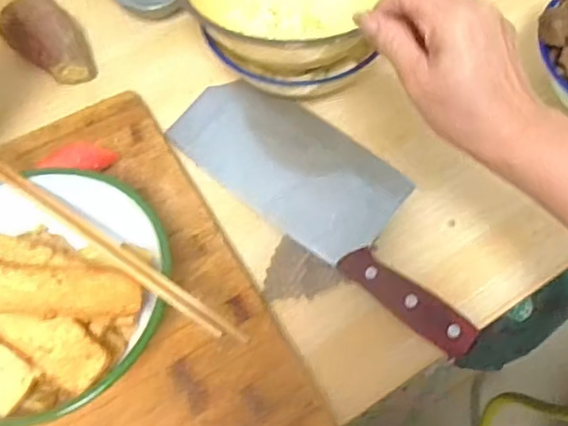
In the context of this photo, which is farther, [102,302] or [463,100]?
[102,302]

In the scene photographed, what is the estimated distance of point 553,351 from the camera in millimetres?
1132

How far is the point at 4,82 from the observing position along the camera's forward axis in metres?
0.64

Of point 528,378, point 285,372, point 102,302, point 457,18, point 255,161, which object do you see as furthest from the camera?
point 528,378

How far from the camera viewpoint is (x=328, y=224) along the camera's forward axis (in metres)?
0.53

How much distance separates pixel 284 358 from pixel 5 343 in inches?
7.37

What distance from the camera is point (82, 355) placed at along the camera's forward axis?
1.312ft

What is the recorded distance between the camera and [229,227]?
1.779 ft

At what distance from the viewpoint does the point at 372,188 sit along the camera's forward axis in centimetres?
52.6

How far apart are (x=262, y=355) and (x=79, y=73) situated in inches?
13.27

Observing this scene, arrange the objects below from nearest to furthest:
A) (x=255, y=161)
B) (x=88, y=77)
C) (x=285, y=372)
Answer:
(x=285, y=372)
(x=255, y=161)
(x=88, y=77)

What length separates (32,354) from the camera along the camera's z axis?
40.4 centimetres

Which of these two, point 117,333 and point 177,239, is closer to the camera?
point 117,333

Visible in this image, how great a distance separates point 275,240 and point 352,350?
114 mm

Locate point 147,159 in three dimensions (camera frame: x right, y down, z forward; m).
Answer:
(-0.120, -0.048, 0.559)

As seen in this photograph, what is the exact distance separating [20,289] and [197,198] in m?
0.18

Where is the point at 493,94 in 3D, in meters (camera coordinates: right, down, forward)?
(0.116, -0.066, 0.336)

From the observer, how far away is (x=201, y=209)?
0.53 m

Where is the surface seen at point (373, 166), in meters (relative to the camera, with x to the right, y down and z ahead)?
(0.078, -0.041, 0.532)

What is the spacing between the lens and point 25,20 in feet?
2.00

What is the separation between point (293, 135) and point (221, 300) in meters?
0.17

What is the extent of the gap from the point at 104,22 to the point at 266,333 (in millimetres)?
396

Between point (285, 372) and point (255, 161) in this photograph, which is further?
point (255, 161)
